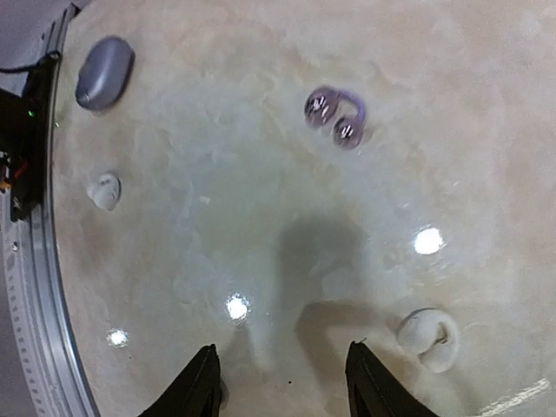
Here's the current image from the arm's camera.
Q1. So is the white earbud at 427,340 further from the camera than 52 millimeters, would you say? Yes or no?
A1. Yes

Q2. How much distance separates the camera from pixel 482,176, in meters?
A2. 0.110 meters

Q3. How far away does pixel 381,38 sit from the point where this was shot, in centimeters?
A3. 13.4 centimeters

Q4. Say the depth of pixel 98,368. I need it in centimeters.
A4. 16.3 centimeters

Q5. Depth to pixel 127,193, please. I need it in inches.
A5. 6.8 inches

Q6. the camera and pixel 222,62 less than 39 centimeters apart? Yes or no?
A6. Yes

